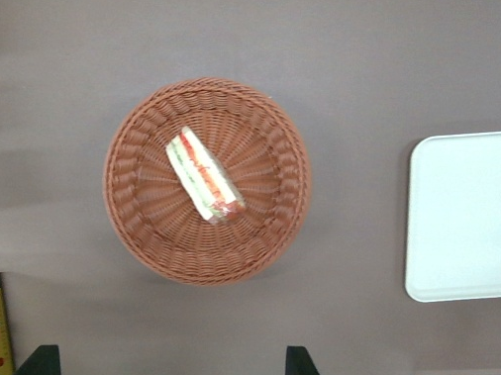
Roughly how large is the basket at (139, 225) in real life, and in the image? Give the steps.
Actual size: about 29.1 cm
Opposite edges: (207, 78), (207, 284)
Size in the image = 284 - 78 = 206 px
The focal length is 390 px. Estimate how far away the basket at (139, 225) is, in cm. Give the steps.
Depth = focal length * actual size / size in the image = 390 * 29.1 / 206 = 55.1 cm
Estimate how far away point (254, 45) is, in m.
0.55
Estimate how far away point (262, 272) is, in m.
0.63
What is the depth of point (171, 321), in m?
0.65
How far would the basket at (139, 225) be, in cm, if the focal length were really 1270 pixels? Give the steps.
Depth = focal length * actual size / size in the image = 1270 * 29.1 / 206 = 179.4 cm
